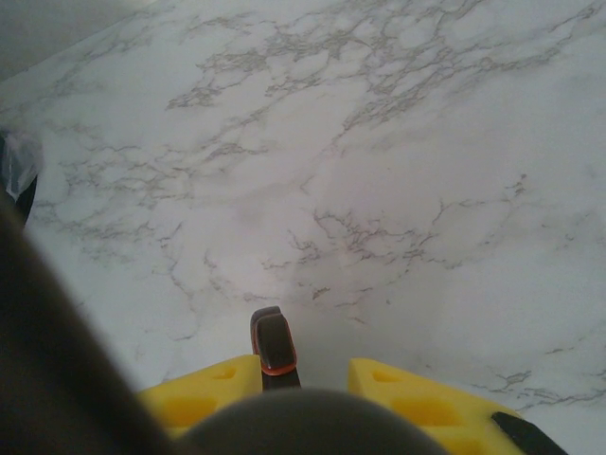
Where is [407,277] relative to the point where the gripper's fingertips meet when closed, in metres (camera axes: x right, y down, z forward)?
(0.070, -0.005, 0.159)

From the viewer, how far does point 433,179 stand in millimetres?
265

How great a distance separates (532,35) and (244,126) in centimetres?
23.8

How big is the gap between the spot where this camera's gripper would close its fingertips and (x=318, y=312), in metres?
0.175

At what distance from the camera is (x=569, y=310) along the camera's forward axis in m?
0.214

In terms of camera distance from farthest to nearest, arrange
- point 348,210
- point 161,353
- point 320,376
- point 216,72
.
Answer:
point 216,72
point 161,353
point 348,210
point 320,376

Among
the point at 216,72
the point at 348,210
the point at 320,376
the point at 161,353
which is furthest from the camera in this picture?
the point at 216,72

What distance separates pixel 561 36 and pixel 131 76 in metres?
0.418

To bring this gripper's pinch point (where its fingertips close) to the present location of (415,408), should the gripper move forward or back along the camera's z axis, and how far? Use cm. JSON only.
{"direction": "back", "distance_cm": 2.3}

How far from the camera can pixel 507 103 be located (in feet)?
0.858

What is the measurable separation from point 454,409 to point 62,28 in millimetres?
598

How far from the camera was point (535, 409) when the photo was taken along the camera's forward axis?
0.206 metres

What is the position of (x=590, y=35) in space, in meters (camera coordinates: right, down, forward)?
(0.198, -0.134, 0.255)

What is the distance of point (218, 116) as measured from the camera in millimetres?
359

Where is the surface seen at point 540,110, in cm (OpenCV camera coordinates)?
(16.2, -8.2, 25.2)

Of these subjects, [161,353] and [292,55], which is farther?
[292,55]

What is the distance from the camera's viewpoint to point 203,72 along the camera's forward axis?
0.385 metres

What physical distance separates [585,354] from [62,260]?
440 mm

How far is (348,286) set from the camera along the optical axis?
0.866 feet

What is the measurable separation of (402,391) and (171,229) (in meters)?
0.302

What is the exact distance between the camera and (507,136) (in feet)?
0.837

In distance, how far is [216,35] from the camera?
39.4cm

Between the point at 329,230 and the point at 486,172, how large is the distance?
0.379 ft

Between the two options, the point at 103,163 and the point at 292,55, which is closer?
the point at 292,55

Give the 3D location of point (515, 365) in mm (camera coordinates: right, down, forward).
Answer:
(124, 78, 215)

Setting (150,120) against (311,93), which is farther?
(150,120)

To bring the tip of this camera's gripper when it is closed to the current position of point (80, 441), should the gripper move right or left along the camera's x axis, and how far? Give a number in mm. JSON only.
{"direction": "left", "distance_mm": 34}
